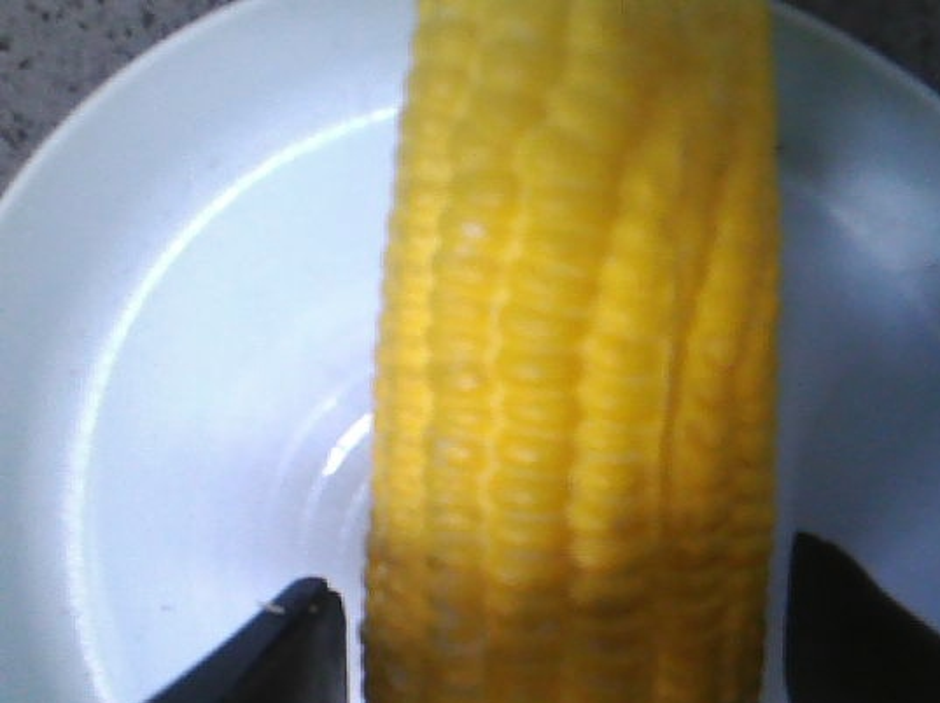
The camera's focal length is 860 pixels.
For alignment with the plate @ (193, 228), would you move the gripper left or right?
That's left.
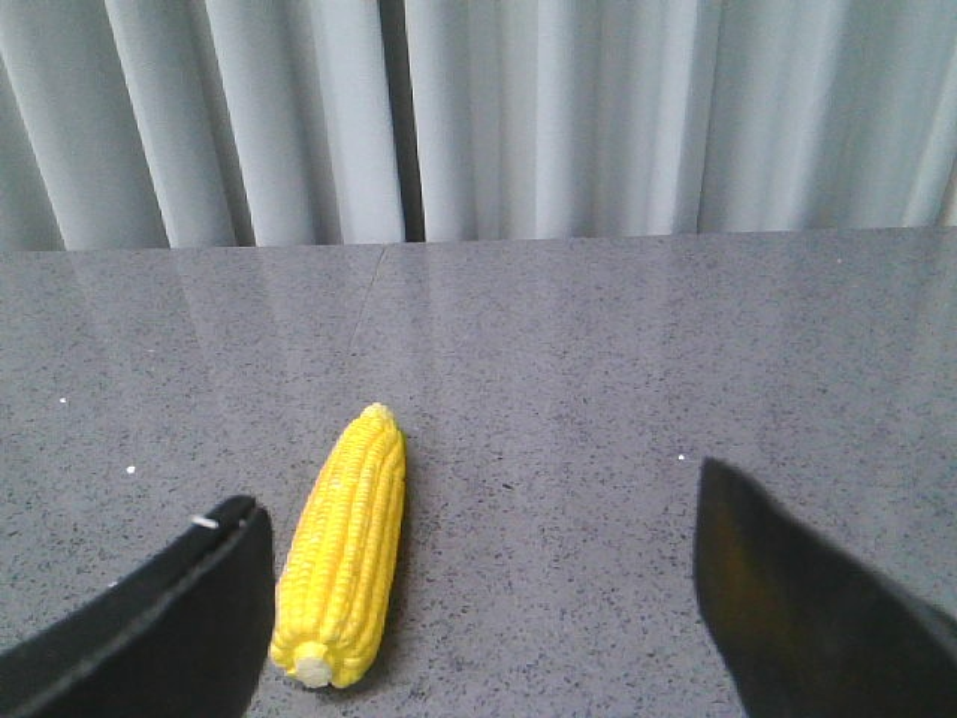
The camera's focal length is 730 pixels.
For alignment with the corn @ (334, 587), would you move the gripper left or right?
That's left.
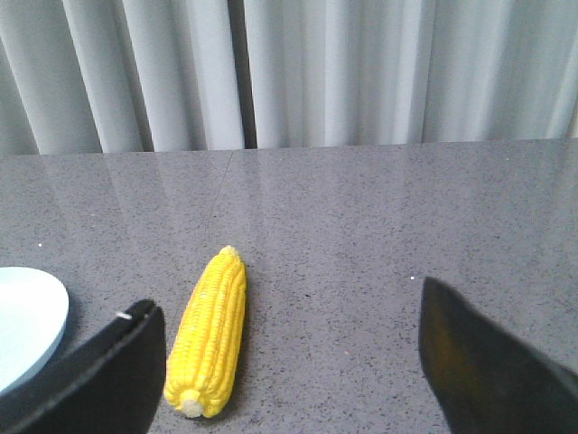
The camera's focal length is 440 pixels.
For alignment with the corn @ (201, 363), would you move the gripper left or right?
That's left.
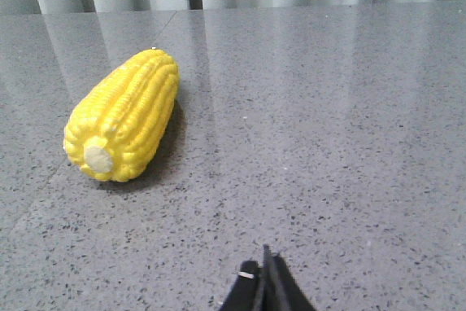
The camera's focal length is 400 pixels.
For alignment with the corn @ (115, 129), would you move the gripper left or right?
That's left.
